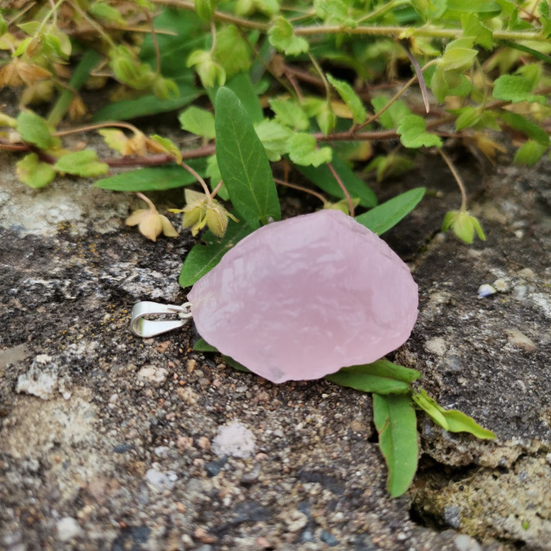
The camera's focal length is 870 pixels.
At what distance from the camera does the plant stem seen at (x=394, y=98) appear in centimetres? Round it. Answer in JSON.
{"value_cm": 15}

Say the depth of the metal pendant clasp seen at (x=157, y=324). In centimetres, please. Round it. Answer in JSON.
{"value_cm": 14}

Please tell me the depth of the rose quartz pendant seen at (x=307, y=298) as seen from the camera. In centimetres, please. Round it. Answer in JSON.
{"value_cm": 13}

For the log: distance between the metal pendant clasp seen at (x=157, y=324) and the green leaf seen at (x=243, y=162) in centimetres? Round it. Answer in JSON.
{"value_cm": 3}

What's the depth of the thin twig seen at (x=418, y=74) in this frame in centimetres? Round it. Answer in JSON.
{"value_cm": 15}

